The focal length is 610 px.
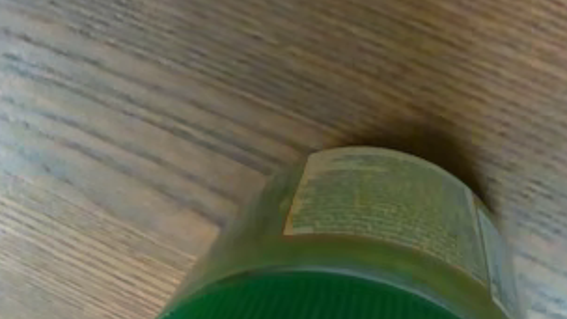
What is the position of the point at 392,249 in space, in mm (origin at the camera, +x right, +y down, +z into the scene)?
(16, 13, 86)

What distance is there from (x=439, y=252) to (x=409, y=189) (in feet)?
0.070

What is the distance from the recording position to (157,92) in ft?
0.474

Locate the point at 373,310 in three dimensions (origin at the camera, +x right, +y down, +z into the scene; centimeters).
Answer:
(1.1, 1.8, 7.1)

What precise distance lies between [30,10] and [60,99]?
21mm

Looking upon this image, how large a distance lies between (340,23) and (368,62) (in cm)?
1.0

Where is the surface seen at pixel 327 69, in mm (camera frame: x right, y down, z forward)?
(10, -19, 134)

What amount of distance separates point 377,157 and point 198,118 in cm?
4.4

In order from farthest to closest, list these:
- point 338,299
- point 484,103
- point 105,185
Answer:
point 105,185
point 484,103
point 338,299

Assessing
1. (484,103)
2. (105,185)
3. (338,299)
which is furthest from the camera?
(105,185)

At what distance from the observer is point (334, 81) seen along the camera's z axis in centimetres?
13.4

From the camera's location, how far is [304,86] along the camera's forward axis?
0.447ft

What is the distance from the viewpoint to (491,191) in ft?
0.439

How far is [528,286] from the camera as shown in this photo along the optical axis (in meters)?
0.139

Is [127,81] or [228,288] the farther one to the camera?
[127,81]

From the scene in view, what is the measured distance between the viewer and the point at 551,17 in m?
0.121

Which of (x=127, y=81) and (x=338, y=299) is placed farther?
(x=127, y=81)

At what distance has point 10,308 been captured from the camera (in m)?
0.176

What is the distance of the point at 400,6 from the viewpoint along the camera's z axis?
0.416 feet

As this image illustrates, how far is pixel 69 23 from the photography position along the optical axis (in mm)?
144

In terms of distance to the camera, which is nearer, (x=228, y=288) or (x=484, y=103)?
(x=228, y=288)

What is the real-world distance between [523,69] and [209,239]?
8.3 cm
